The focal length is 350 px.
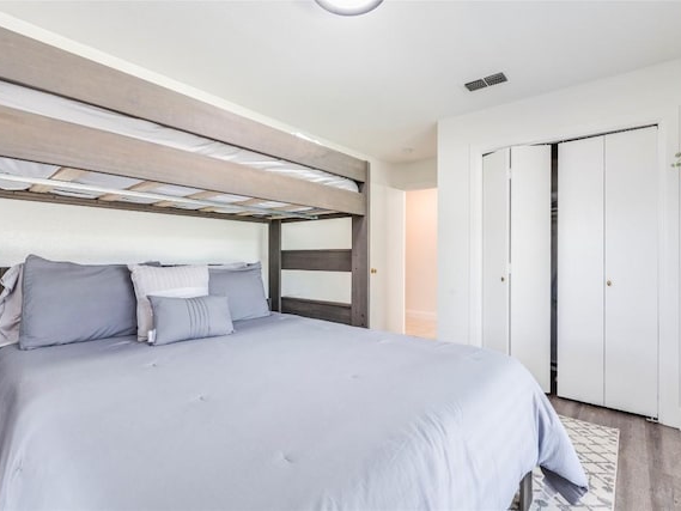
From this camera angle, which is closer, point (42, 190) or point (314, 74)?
point (42, 190)

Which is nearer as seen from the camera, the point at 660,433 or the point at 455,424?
the point at 455,424

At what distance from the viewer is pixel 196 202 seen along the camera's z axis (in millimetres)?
2275

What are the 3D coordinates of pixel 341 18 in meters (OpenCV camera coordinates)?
(0.01, -1.28, 1.88)

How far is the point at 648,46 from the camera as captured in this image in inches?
81.1

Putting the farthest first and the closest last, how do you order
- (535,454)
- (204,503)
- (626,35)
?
(626,35), (535,454), (204,503)

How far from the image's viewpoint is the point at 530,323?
280 cm

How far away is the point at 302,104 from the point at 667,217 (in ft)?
8.98

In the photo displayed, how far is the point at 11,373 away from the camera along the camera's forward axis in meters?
1.39

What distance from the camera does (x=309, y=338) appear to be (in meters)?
1.91

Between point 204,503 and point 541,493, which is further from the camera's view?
point 541,493

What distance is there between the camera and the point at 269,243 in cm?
337

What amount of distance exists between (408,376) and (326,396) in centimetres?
35

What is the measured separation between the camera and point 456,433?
0.98m

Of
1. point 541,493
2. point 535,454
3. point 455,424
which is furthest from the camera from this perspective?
point 541,493

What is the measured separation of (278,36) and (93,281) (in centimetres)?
172

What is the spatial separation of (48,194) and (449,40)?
8.24ft

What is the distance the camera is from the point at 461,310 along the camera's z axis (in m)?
3.08

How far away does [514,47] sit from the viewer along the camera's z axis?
2087 millimetres

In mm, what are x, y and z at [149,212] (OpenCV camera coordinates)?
(-1376, -311, 2540)

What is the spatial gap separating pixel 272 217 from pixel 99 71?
6.09ft

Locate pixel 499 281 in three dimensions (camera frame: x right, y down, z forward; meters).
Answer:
(1.35, 0.22, 2.92)

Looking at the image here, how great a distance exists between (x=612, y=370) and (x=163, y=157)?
10.3 ft
